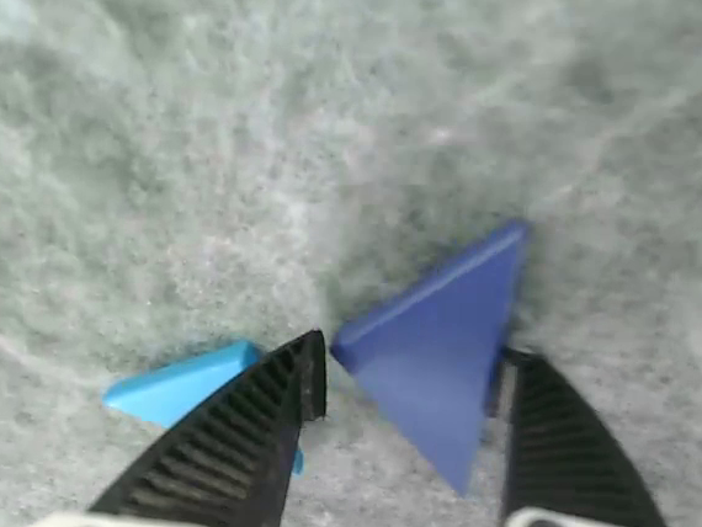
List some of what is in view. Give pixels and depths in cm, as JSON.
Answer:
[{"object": "light blue triangle", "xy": [180, 387], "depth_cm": 12.6}, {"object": "grey felt mat", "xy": [334, 116], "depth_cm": 9.9}, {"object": "dark blue triangle", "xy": [439, 344], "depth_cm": 11.3}]

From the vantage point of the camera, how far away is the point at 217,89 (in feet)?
0.32

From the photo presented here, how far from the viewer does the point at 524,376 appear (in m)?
0.11

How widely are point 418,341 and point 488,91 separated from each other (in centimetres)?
4.9

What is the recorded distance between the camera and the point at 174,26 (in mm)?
93

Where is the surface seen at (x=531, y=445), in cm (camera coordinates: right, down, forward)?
(3.0, 3.0, 9.2)

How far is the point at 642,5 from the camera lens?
86mm

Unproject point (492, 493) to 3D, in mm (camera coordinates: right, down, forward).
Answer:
(37, 60, 148)

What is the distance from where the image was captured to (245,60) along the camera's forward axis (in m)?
0.10

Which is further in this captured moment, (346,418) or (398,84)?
(346,418)

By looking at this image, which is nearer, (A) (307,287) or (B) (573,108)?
(B) (573,108)

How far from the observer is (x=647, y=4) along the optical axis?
0.283 feet

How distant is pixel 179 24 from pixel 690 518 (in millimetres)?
167

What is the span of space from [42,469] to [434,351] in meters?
0.12

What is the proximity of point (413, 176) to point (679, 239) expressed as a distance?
0.170 ft

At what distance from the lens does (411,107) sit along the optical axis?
0.10m

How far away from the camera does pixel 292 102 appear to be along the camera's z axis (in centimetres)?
9.8

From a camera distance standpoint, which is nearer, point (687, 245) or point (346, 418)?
point (687, 245)
